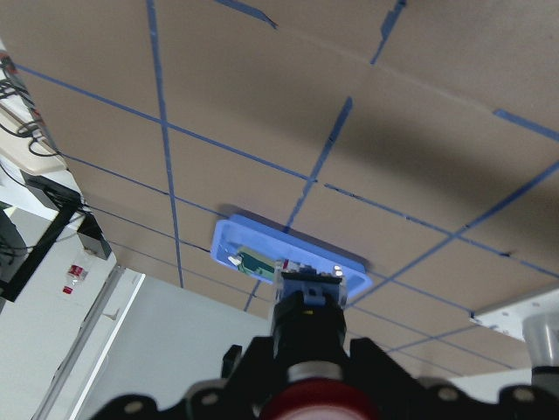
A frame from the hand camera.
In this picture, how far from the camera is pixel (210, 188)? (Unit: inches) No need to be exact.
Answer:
approx. 29 in
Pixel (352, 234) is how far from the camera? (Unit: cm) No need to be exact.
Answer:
approx. 73 cm
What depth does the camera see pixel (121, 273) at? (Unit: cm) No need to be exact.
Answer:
approx. 144 cm
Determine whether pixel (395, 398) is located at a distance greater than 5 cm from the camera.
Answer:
yes
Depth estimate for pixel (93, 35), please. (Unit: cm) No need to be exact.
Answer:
approx. 50 cm
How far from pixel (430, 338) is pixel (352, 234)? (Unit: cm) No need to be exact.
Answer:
approx. 55 cm
